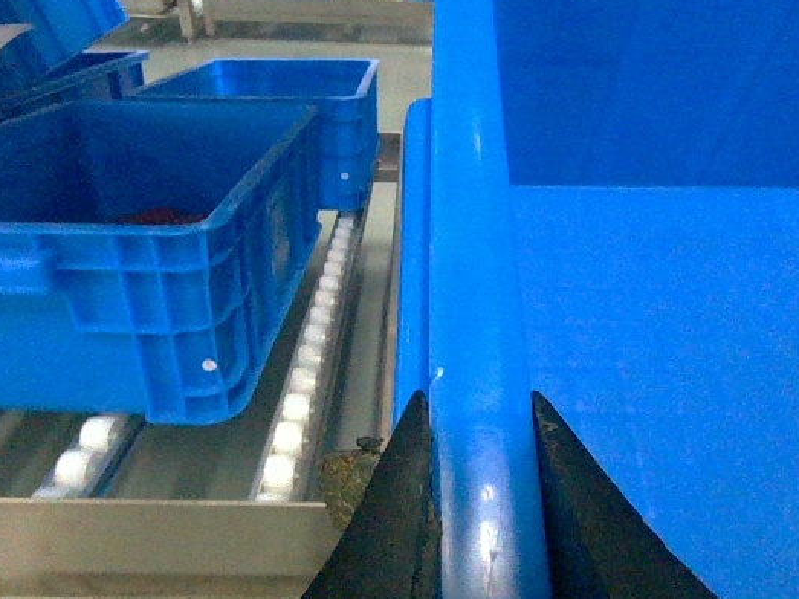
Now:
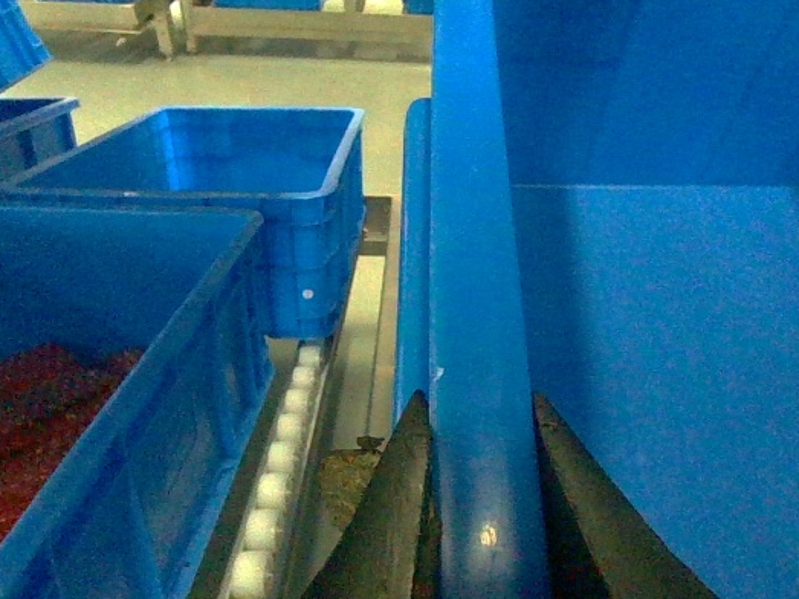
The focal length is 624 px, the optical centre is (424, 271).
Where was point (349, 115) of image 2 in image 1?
[366, 64]
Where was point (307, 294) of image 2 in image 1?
[344, 176]
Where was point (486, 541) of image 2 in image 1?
moved
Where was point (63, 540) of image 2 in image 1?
[246, 213]
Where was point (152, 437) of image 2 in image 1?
[270, 202]
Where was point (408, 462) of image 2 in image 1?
on the gripper
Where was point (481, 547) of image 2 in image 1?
moved
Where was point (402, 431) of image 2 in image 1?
on the gripper
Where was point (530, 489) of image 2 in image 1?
on the gripper
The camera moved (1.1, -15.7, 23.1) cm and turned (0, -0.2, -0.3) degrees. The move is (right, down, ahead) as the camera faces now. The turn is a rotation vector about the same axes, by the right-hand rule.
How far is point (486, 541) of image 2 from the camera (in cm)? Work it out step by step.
Same point in image 1: it moved, so can't triangulate
Depth by eye ~ 7.6 cm
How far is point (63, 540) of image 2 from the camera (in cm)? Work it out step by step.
Same point in image 1: (246, 213)
Lens distortion: small
Without the rotation = (246, 213) rotated by (0, 0.2, 0.3) degrees = (249, 212)
Disparity in y = 212 - 540 = -328 px
Pixels from centre = 212 - 271 = -59 px
Depth = (focal length * move down - pixels from centre * move ahead) / disparity = (624 * (-15.7) - (-59) * 23.1) / (-328) = (-9796.8 - (-1362.9)) / (-328) = -8433.9 / (-328) = 25.7 cm
